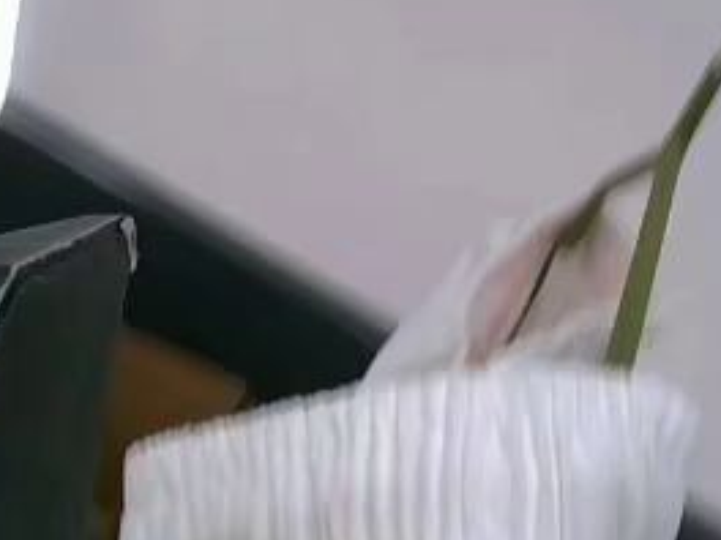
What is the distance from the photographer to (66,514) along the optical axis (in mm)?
88

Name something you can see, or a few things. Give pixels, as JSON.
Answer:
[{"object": "wire hanger", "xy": [705, 91]}]

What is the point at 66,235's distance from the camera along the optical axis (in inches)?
3.71

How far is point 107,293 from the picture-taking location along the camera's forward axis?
10.1 cm

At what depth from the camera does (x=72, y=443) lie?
89 mm
